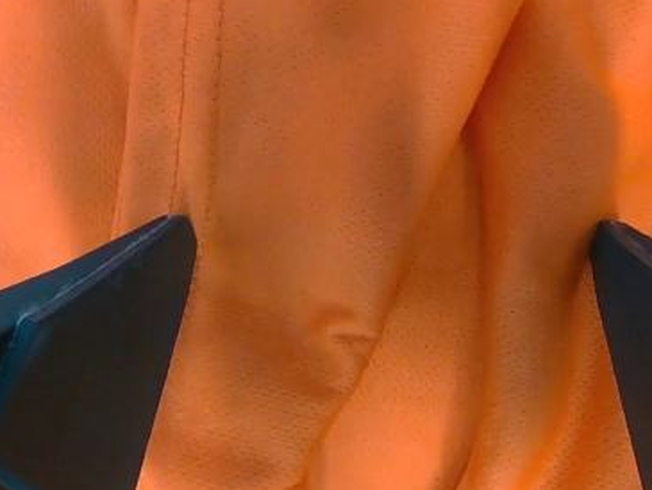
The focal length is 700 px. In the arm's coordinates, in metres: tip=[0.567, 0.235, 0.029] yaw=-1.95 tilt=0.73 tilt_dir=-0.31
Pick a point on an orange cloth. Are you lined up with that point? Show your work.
Orange cloth: at (402, 4)
Going straight down, the gripper lands at: (386, 239)
Offset right in the image: about 0.004 m
Offset up in the image: about 0.048 m
Image right, in the arm's axes = (cos(yaw), sin(yaw)) = (cos(-1.95), sin(-1.95)) = (-0.370, -0.929)
Image up, in the arm's axes = (-sin(yaw), cos(yaw)) = (0.929, -0.370)
Move = offset right * image right + offset up * image up = 0.004 * (-0.370, -0.929) + 0.048 * (0.929, -0.370) = (0.043, -0.021) m
Goal = tip + move = (0.567, 0.235) + (0.043, -0.021) = (0.610, 0.214) m
Distance to move = sqrt(0.043^2 + (-0.021)^2) = 0.048 m
Lined up (within 0.02 m)? 0.048 >= 0.02, so no
